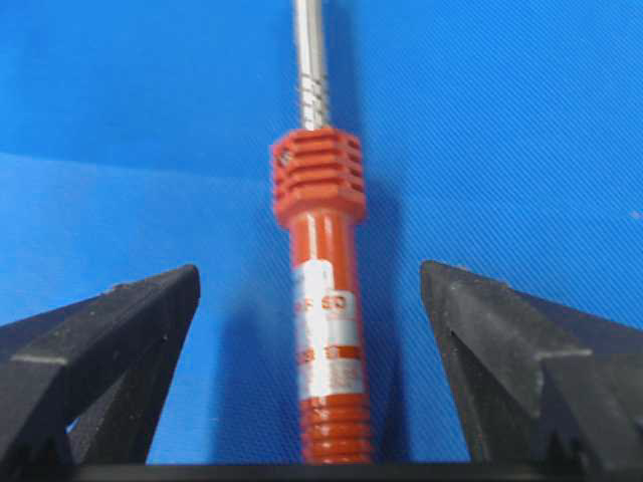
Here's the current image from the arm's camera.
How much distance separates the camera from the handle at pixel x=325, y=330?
5.7 inches.
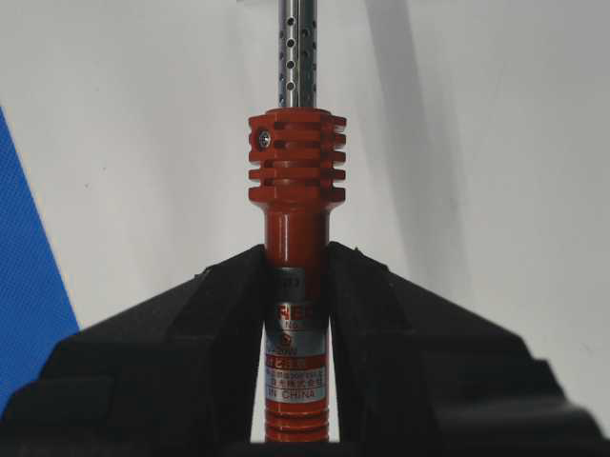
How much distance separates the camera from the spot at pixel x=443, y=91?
8.2 inches.
